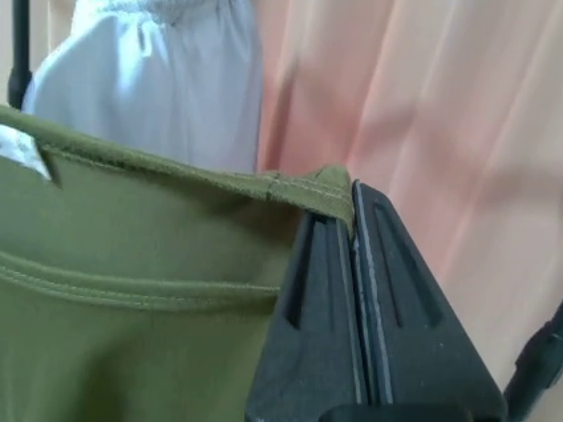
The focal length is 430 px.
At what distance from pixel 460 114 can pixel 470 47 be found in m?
0.07

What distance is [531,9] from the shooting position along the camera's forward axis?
0.40 metres

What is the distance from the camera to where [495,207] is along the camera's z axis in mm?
476

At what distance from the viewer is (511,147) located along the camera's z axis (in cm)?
44.8

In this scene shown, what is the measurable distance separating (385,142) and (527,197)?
6.74 inches

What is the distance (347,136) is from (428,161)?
10.4 centimetres

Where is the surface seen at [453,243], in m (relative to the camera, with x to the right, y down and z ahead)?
(0.211, 0.040, 0.512)

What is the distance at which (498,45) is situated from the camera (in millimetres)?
425

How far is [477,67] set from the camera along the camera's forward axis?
0.44m

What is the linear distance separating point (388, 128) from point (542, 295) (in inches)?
10.63

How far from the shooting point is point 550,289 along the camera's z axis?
0.48 m

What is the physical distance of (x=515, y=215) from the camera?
46.8 cm

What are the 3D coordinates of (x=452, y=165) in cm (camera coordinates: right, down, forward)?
(19.8, -5.3, 48.4)

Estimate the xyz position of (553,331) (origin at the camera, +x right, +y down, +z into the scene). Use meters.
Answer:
(0.209, 0.092, 0.312)

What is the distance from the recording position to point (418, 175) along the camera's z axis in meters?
0.51

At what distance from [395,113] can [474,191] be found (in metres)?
0.13

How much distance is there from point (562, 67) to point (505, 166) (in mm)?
112

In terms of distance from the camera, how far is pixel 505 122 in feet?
1.45
